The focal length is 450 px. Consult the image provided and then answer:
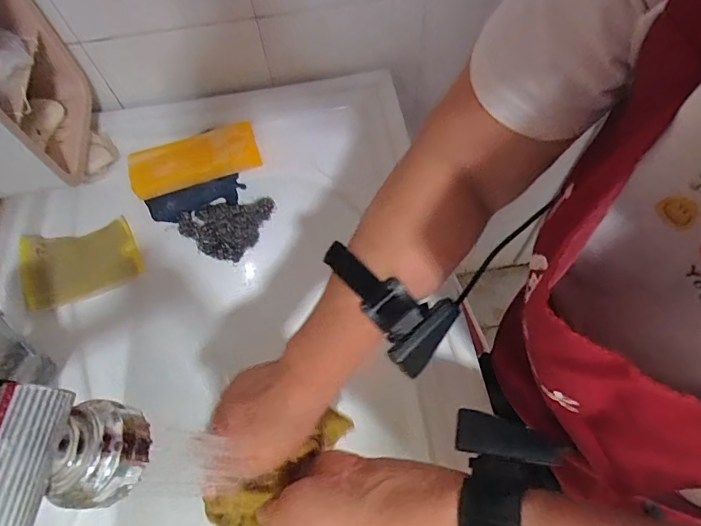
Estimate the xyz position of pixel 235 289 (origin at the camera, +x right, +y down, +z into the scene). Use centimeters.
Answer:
(-15.1, 3.4, 59.8)

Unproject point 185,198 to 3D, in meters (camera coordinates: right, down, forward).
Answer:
(-0.196, -0.077, 0.541)

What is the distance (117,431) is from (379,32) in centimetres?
52.1

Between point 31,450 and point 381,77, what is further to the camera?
point 381,77

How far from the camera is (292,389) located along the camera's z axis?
1.146 ft

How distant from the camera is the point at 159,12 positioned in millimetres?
491

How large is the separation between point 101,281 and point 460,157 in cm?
40.3

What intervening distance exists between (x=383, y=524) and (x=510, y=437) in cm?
10.1

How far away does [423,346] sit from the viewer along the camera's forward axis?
0.37m

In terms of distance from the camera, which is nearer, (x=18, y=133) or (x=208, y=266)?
(x=18, y=133)

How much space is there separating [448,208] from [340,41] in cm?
34.4

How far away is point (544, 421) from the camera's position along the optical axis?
0.65 m

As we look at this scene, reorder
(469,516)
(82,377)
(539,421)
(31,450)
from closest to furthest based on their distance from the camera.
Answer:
(31,450), (469,516), (82,377), (539,421)

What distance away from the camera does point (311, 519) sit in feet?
0.99

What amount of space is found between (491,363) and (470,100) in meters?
0.52

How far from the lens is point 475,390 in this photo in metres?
0.45

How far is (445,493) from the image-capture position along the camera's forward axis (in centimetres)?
28.5

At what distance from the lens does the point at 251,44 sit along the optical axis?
0.54 metres

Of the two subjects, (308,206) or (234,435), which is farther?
(308,206)

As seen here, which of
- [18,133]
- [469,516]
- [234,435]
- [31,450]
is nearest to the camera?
[31,450]

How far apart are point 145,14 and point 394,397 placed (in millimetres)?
492

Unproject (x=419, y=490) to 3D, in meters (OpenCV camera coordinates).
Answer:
(0.044, 0.145, 0.291)

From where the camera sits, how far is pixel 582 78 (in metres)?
0.22
